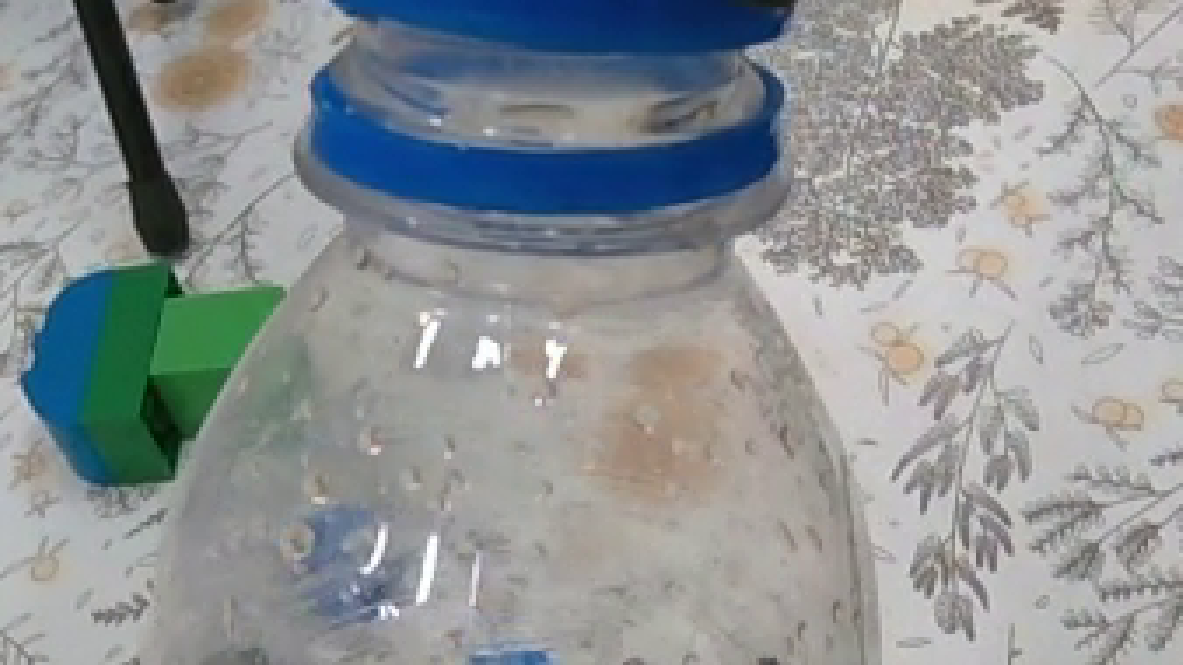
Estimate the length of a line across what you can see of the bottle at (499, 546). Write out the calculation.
Physical span ≈ 5.2 cm
Endpoints: (166, 546), (866, 546)
Span in pixels = 866 − 166 = 700 px
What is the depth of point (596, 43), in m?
0.074
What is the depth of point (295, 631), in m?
0.090
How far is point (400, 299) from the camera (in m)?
0.086
